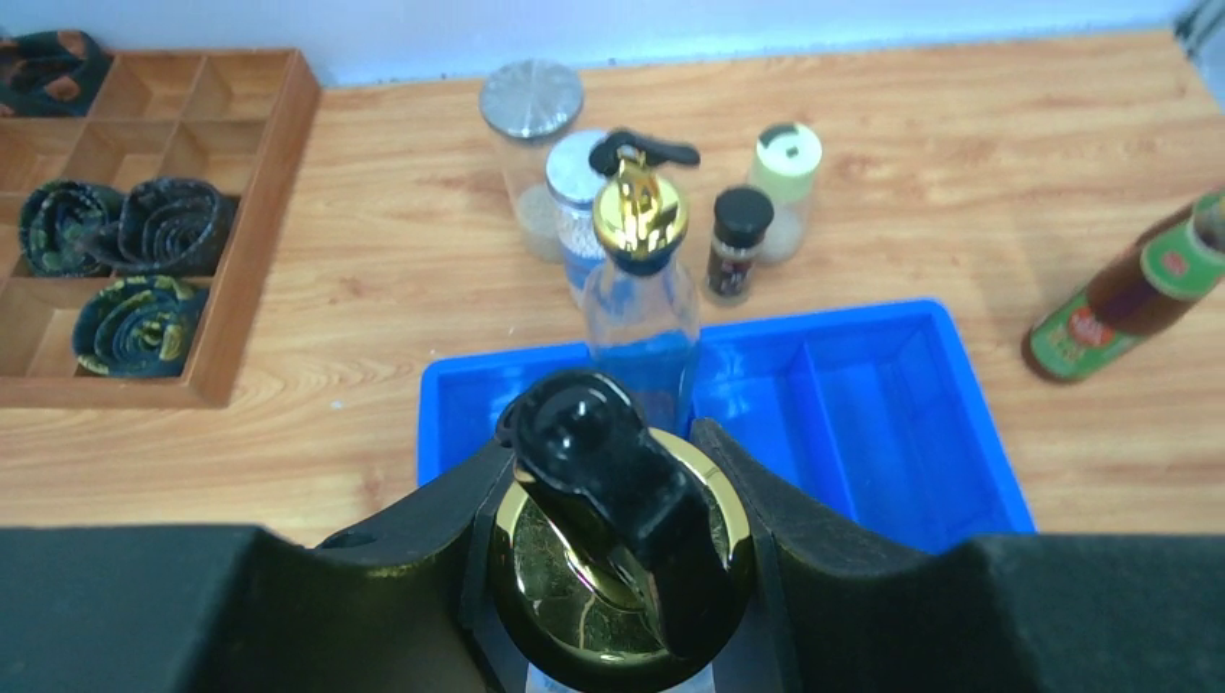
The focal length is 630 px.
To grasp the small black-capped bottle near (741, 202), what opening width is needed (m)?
0.036 metres
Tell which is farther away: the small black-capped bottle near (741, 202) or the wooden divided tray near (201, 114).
The wooden divided tray
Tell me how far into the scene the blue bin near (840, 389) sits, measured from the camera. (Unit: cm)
47.3 centimetres
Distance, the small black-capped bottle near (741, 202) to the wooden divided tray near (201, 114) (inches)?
20.3 inches
